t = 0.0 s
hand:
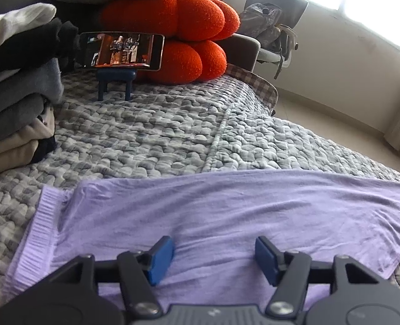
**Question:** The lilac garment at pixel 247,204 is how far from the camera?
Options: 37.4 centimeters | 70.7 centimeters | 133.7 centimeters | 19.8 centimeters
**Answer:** 19.8 centimeters

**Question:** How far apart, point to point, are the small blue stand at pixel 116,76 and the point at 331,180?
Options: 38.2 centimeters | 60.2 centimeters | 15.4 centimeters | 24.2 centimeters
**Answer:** 38.2 centimeters

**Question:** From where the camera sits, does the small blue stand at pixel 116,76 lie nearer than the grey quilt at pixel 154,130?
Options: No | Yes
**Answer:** No

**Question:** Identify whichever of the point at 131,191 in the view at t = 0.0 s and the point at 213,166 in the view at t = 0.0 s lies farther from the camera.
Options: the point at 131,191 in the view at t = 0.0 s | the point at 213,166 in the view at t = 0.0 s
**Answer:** the point at 213,166 in the view at t = 0.0 s

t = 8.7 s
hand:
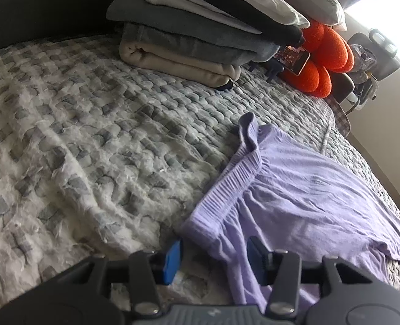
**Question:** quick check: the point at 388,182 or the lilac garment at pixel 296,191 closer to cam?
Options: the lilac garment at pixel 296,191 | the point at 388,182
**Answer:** the lilac garment at pixel 296,191

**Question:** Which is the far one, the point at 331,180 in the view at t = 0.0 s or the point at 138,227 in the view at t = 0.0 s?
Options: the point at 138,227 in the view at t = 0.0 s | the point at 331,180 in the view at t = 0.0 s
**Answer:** the point at 331,180 in the view at t = 0.0 s

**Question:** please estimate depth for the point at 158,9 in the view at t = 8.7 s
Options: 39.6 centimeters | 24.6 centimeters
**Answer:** 24.6 centimeters

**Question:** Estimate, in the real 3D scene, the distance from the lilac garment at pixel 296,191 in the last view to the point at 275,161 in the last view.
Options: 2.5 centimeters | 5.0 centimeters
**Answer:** 5.0 centimeters

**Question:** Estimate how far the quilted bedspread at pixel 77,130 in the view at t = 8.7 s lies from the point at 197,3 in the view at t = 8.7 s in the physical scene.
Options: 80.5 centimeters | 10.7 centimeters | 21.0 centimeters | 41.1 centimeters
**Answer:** 21.0 centimeters

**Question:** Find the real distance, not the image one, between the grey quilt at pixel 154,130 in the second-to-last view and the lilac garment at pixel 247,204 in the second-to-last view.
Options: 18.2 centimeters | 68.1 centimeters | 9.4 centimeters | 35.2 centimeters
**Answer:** 18.2 centimeters

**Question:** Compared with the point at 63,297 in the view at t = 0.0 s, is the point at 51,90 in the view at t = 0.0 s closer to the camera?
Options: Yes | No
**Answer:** No

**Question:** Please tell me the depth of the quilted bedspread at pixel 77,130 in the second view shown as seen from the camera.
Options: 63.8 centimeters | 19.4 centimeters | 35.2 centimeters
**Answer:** 19.4 centimeters

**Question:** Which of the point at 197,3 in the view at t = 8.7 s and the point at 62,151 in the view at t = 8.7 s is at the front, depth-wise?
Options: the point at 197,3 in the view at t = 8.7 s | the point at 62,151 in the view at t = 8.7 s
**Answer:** the point at 62,151 in the view at t = 8.7 s

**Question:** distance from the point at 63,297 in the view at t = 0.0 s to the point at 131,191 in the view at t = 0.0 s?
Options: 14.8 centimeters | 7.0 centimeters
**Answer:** 14.8 centimeters

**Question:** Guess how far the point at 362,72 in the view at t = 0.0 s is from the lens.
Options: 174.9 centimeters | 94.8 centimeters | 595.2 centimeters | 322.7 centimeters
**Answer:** 174.9 centimeters

